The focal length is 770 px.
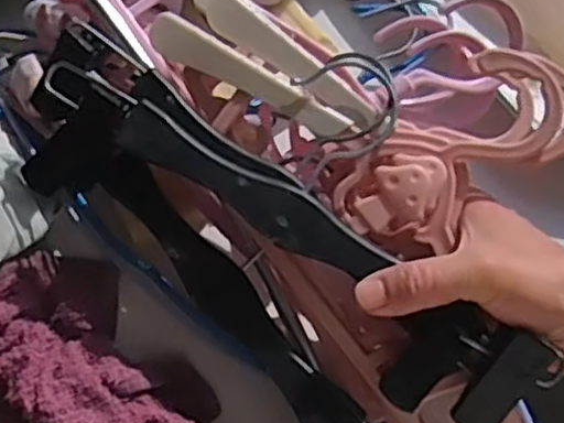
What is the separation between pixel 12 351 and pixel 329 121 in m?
0.203

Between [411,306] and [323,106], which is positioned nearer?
[411,306]

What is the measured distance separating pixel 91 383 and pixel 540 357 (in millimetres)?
218

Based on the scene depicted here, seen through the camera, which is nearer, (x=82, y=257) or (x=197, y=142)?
(x=197, y=142)

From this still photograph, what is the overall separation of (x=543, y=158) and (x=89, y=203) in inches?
9.75

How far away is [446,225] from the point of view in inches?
15.24

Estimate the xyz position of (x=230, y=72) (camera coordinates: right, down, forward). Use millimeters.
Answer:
(-27, -73, 401)

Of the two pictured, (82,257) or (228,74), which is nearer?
(228,74)

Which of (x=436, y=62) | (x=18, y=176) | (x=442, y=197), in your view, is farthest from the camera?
(x=436, y=62)

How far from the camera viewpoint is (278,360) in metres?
0.387

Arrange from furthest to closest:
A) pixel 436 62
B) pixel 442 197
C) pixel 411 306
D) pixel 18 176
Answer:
pixel 436 62 → pixel 18 176 → pixel 442 197 → pixel 411 306

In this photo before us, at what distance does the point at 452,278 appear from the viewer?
0.347 m

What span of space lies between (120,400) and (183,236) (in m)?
0.091

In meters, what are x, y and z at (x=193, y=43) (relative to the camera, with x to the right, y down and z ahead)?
(-0.047, -0.088, 0.400)

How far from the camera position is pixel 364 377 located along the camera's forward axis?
1.284ft

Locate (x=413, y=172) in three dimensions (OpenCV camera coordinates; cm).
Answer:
(6.2, -1.9, 37.3)

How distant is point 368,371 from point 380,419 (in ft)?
0.081

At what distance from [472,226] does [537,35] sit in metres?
0.208

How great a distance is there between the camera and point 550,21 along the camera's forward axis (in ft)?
1.712

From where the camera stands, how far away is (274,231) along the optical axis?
1.217ft

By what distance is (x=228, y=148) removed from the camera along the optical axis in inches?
15.41

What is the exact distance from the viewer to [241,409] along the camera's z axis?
423 mm

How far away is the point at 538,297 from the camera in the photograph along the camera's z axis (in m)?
0.340
